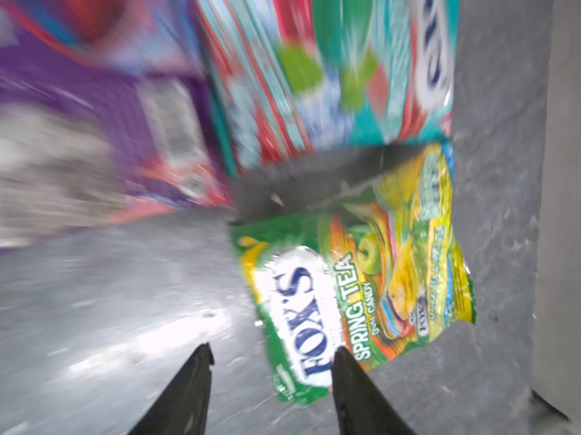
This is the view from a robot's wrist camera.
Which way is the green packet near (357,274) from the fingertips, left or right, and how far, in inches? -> 1.8 in to the right
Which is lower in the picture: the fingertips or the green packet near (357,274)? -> the fingertips
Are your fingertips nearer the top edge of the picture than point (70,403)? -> yes
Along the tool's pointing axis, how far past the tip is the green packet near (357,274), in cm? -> 4.8 cm
